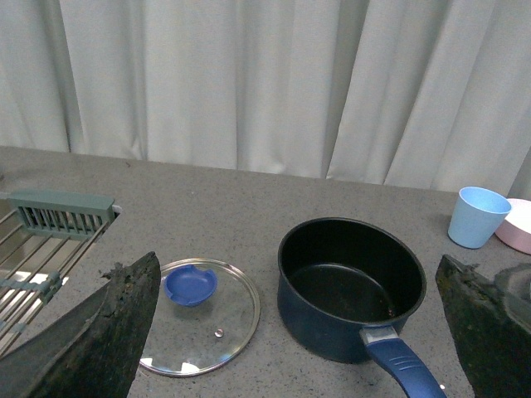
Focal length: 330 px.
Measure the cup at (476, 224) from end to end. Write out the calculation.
Actual size ~ 10.4 cm
Edge pixels: (469, 247), (488, 190)
Apparent size = sqrt((488 - 469)**2 + (247 - 190)**2) = 60 px
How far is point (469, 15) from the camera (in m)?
0.518
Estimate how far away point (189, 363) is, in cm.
35.7
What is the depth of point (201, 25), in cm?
57.5
